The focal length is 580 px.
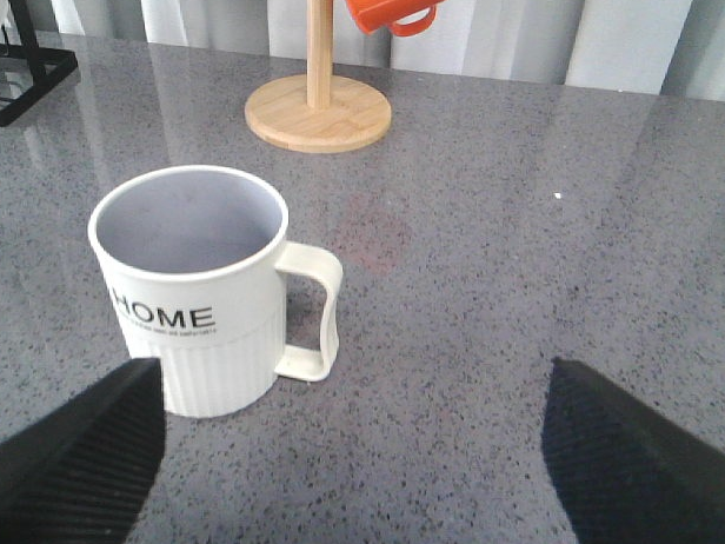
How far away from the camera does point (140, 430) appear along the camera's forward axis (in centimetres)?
10.3

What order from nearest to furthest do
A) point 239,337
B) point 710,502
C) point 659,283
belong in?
point 710,502 → point 239,337 → point 659,283

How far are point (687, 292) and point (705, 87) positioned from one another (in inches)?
12.98

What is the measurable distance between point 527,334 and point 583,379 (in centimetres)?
24.6

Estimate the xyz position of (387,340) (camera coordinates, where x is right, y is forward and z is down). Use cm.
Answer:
(1.4, 33.3, 3.9)

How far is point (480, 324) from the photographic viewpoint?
0.347 metres

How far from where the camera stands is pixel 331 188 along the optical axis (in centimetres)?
44.5

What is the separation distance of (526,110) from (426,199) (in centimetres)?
19.2

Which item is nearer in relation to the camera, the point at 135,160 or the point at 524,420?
the point at 524,420

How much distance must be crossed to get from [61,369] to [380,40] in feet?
1.508

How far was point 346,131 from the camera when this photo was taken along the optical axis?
490 millimetres

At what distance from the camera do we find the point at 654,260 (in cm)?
40.1

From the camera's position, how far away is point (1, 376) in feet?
0.980

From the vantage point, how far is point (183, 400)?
0.908ft

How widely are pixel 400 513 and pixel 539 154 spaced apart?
13.61 inches

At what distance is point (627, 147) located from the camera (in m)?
0.518

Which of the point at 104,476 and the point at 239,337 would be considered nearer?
the point at 104,476

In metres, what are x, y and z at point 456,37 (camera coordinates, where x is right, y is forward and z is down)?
(0.095, 0.586, -0.237)

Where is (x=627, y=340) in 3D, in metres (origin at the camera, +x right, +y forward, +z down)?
(0.155, 0.344, 0.040)

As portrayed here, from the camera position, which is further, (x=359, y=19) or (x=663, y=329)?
(x=359, y=19)

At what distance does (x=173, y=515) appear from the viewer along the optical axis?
25.3 centimetres

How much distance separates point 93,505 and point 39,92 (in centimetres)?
53.6

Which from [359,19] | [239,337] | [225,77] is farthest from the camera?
[225,77]
